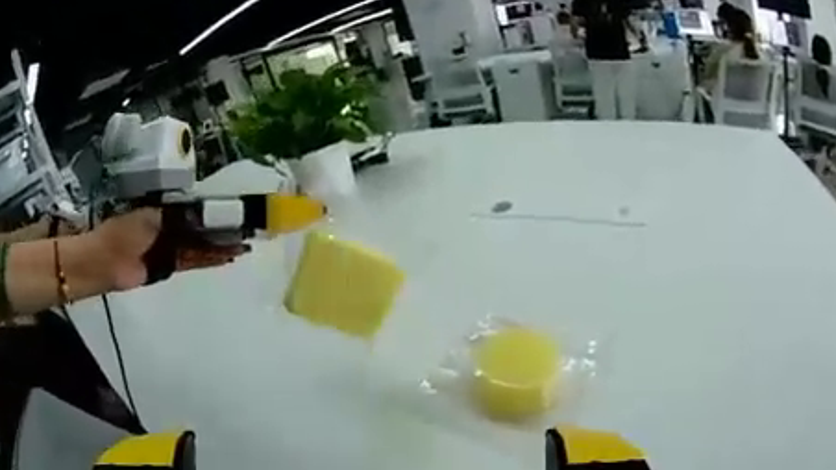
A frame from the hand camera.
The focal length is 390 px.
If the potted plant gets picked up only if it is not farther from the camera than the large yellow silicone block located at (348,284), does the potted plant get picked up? No.
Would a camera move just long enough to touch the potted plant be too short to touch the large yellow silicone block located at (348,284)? No.
